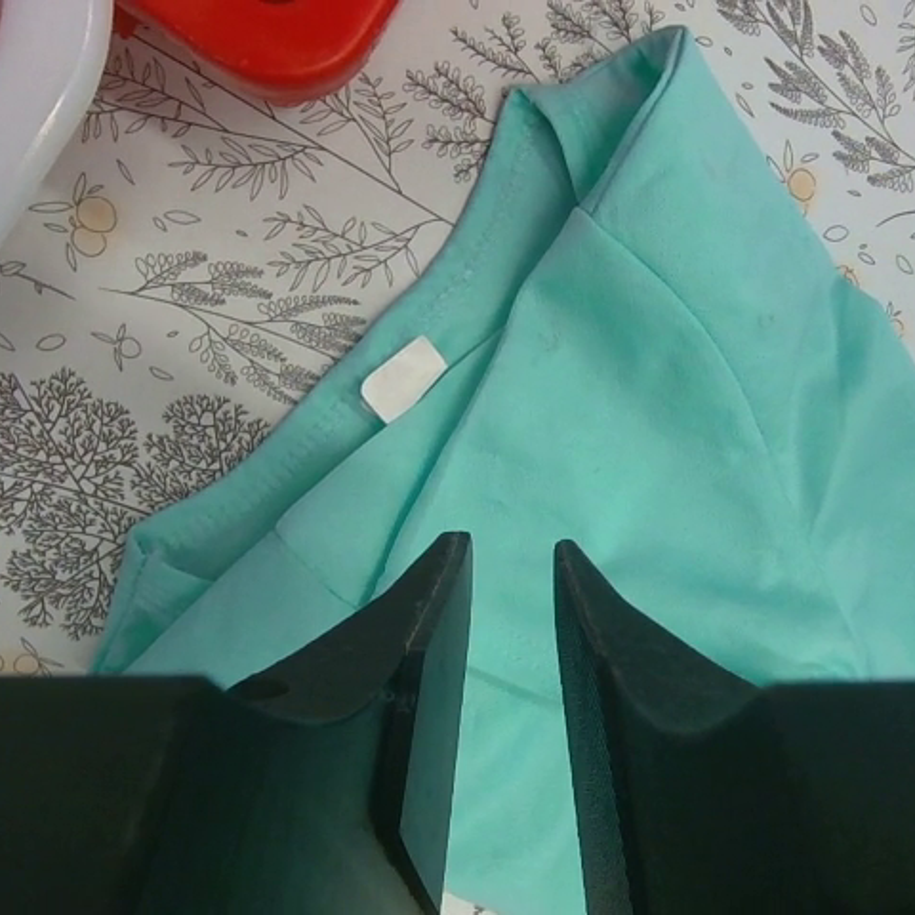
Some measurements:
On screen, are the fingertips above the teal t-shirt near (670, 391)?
No.

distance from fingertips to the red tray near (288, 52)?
10.3 cm.

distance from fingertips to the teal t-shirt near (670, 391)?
12.2 cm.

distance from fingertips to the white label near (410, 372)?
9.0 cm.

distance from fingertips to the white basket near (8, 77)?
11.1 cm.

